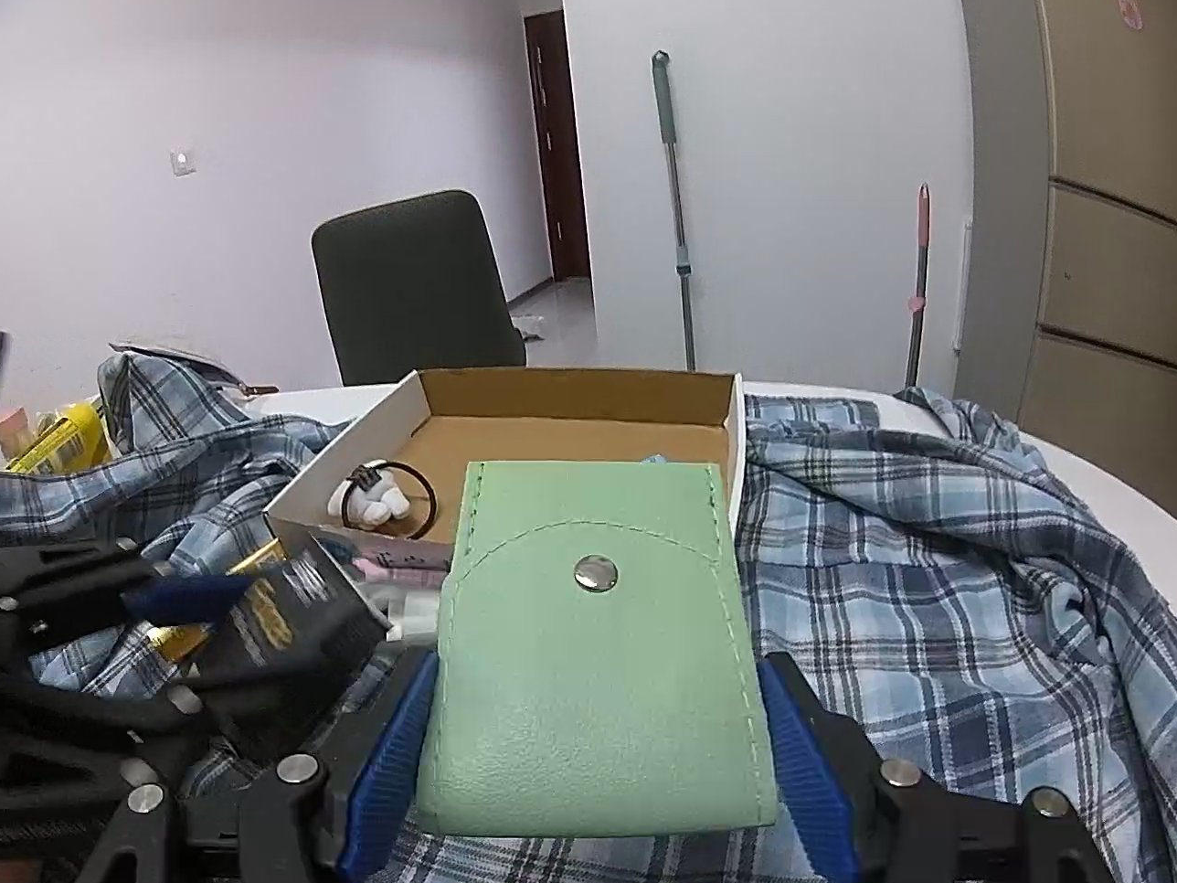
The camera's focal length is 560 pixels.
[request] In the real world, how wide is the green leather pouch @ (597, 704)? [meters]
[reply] About 0.067 m
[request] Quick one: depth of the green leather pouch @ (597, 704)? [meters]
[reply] About 0.107 m
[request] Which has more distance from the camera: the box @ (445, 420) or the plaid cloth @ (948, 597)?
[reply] The box
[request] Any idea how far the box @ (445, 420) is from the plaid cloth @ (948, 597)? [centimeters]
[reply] About 36.0 cm
